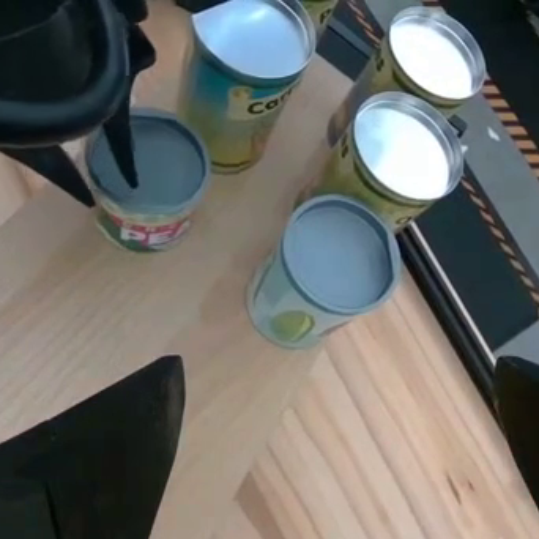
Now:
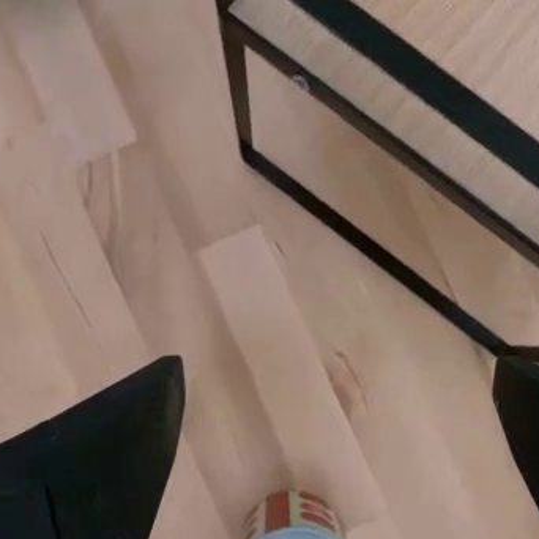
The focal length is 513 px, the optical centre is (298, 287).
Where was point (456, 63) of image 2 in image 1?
out of view
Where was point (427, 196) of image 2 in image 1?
hidden
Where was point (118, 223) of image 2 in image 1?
out of view
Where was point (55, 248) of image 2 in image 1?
out of view
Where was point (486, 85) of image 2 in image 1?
out of view
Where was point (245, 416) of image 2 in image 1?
out of view
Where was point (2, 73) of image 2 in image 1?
out of view
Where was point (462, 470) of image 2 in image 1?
out of view
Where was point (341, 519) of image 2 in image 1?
out of view
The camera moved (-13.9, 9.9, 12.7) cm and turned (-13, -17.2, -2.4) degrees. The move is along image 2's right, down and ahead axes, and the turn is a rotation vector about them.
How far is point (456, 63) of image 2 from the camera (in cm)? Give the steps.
Match in image 1: out of view, so can't triangulate
Estimated depth ≈ 17.3 cm
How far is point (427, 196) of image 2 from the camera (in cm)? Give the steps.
Match in image 1: hidden, so can't triangulate
Estimated depth ≈ 32.1 cm
